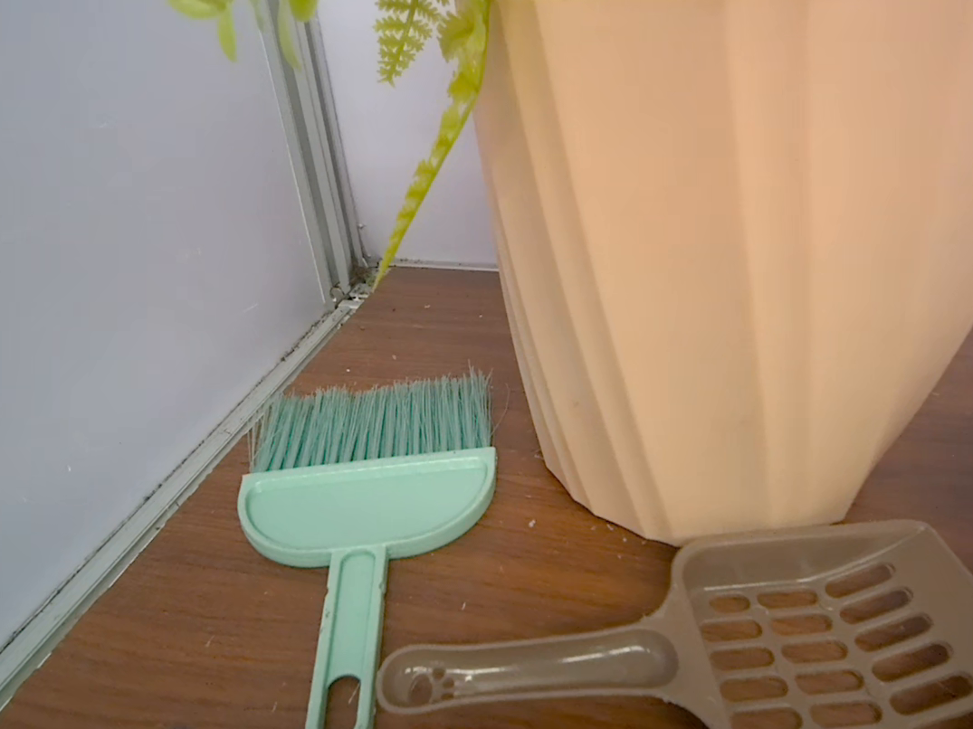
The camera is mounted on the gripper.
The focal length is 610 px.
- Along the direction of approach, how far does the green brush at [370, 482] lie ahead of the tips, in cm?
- 17.7cm
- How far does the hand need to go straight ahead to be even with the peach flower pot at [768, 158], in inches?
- 3.8in
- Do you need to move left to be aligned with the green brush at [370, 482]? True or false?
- true
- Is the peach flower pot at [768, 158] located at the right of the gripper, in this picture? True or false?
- true
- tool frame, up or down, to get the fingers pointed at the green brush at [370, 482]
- down
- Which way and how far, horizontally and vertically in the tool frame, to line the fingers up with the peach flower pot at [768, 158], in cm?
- 6.9cm right; 6.4cm up
